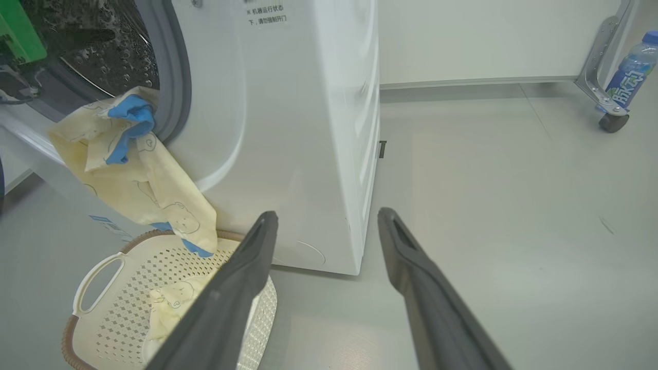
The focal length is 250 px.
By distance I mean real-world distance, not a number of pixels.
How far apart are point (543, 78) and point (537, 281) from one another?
63.0cm

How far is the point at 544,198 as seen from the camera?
20.90 inches

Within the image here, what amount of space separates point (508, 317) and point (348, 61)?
45.0 cm

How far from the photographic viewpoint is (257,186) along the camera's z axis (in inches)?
12.53

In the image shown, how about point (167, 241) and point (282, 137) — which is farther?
point (167, 241)

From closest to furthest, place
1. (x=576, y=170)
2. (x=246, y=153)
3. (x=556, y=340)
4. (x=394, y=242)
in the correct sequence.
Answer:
(x=394, y=242) → (x=246, y=153) → (x=556, y=340) → (x=576, y=170)

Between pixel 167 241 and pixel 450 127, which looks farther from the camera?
pixel 450 127

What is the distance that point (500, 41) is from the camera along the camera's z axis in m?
0.68

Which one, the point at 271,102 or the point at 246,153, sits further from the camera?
the point at 246,153

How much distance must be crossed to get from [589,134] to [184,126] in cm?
91.4

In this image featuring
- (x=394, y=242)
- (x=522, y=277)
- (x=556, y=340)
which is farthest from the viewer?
(x=522, y=277)

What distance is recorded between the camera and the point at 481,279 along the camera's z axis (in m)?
0.44

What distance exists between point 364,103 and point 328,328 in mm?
372

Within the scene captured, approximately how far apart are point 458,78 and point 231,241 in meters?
0.78

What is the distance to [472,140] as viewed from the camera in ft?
2.27

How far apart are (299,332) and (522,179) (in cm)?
57.7

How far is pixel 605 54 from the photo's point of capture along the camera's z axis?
64.5cm

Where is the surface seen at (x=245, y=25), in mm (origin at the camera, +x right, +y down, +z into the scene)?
(-58, -111, 179)

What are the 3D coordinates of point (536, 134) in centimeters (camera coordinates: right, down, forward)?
(55.8, -12.8, 66.7)

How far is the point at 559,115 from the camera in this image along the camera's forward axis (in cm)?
70.2

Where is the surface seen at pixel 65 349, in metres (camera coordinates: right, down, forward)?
(-0.356, 0.226, 0.324)

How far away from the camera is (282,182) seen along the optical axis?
0.988 ft

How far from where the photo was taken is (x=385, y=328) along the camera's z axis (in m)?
0.41
